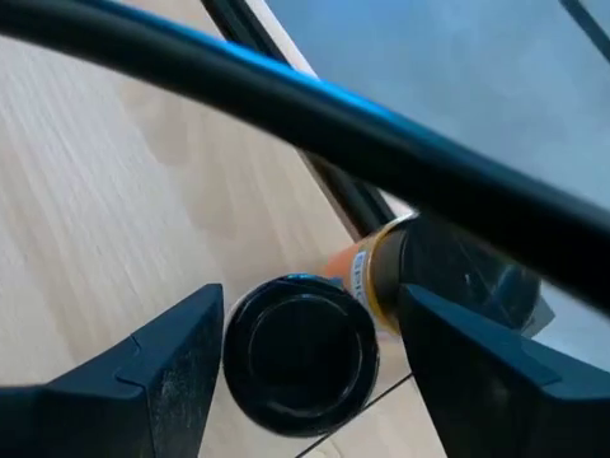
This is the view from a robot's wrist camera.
I'd like the distance from the camera to the black-lidded jar at <303, 353>.
Answer:
4.4 inches
In terms of depth, which comes first from the camera: the orange-labelled jar at <370, 275> or the surface at <562, 152>?
Answer:
The orange-labelled jar at <370, 275>
Does the surface at <515, 155> appear closer to the camera than the surface at <94, 303> in this picture?
Answer:
Nope
Give me the depth of the surface at <71, 211>.
Answer:
8.2 inches
Relative to the camera, is the surface at <127, 372> nearer than the surface at <249, 31>?
Answer:
Yep
depth of the surface at <12, 148>
Answer:
8.2 inches
